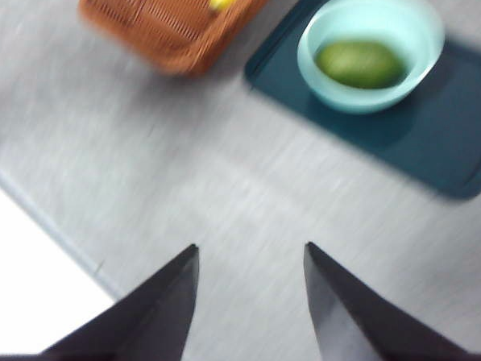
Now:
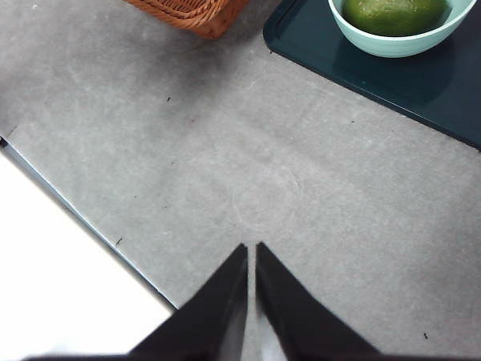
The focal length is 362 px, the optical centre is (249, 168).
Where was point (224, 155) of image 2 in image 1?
[204, 186]
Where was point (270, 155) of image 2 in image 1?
[247, 189]
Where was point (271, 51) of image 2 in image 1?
[250, 90]
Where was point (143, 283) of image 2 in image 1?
hidden
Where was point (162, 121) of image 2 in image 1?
[145, 150]
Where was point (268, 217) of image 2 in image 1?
[244, 249]
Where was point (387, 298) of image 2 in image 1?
hidden
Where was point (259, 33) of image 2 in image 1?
[240, 72]
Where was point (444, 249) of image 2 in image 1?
[400, 283]
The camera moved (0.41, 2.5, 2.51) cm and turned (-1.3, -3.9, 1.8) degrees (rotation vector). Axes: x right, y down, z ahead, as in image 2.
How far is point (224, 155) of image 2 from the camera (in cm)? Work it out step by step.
In image 1: (204, 186)
Lens distortion: small
Corrected for the turn = (204, 186) rotated by (1.3, 3.9, -1.8) degrees = (229, 179)
Parallax in y = 179 - 155 = 24 px
Pixels from centre = 179 - 168 = 11 px
Depth = (focal length * move down - pixels from centre * move ahead) / parallax = (362 * 2.5 - 11 * 2.51) / 24 = (905 - 27.61) / 24 = 877.39 / 24 = 36.6 cm
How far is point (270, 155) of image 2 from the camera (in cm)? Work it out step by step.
In image 1: (247, 189)
Lens distortion: small
Corrected for the turn = (247, 189) rotated by (1.3, 3.9, -1.8) degrees = (272, 180)
Parallax in y = 180 - 155 = 25 px
Pixels from centre = 180 - 168 = 12 px
Depth = (focal length * move down - pixels from centre * move ahead) / parallax = (362 * 2.5 - 12 * 2.51) / 25 = (905 - 30.12) / 25 = 874.88 / 25 = 35.0 cm
